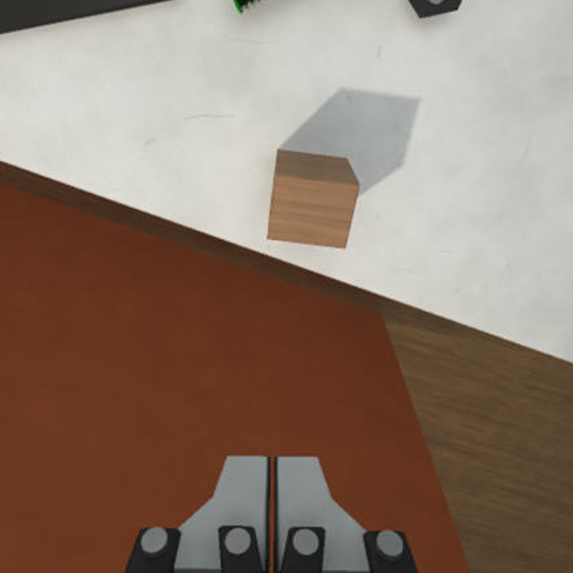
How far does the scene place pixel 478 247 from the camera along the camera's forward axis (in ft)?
0.966

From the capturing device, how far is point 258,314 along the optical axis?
2.835ft

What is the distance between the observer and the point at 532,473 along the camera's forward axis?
134.6 centimetres

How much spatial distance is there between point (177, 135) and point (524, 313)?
0.265m

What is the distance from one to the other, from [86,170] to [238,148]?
9.6 centimetres

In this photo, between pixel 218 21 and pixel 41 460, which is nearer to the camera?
pixel 218 21

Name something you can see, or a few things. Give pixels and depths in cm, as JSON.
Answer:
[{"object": "block", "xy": [312, 200], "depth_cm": 22.0}]

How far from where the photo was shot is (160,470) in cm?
51.2

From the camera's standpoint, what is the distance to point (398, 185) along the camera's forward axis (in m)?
0.273

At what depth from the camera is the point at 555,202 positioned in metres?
0.279

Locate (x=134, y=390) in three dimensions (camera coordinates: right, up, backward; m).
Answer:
(-0.207, -0.140, -0.593)

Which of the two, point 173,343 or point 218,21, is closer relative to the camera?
point 218,21

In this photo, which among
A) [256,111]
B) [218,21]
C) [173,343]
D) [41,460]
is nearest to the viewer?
[218,21]

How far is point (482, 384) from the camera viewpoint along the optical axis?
1.178m

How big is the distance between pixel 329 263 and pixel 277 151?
84mm

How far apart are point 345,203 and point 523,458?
1384 millimetres

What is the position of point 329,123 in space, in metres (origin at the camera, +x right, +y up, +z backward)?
(0.025, 0.095, -0.255)

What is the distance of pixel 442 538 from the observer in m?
0.593
